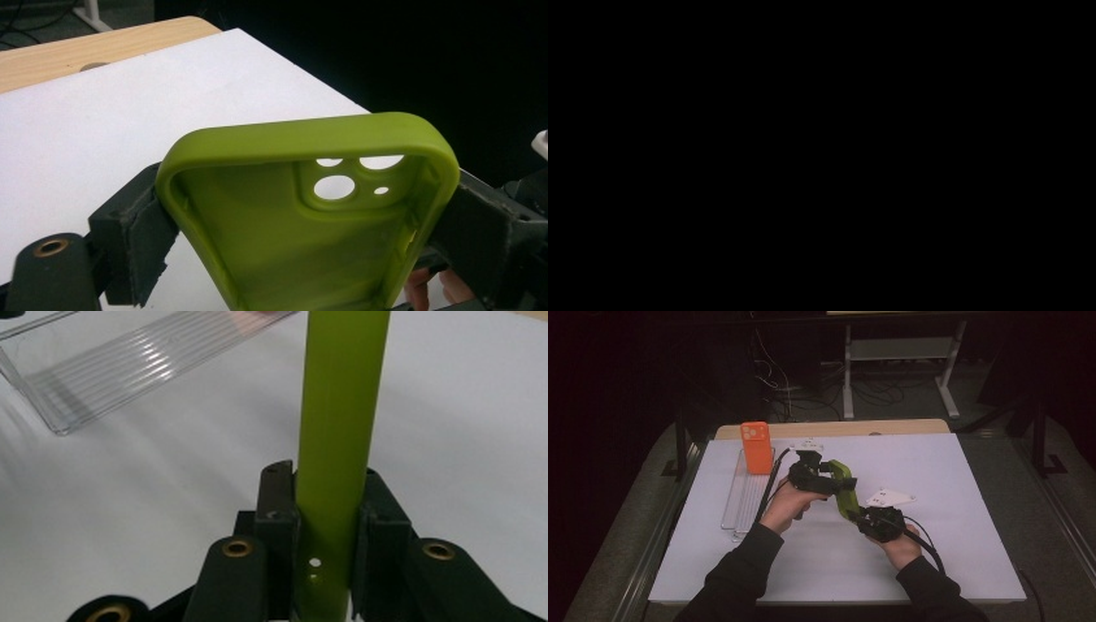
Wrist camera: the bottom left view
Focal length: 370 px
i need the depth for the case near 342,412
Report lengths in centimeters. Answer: The depth is 7.3 cm.
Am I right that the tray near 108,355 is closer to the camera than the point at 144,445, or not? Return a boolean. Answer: false
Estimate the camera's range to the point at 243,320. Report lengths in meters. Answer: It's roughly 0.348 m from the lens.
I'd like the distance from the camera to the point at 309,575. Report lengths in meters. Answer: Roughly 0.085 m from the viewpoint.
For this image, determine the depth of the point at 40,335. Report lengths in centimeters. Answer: That's 23.3 cm.
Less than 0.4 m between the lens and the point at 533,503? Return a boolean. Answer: true
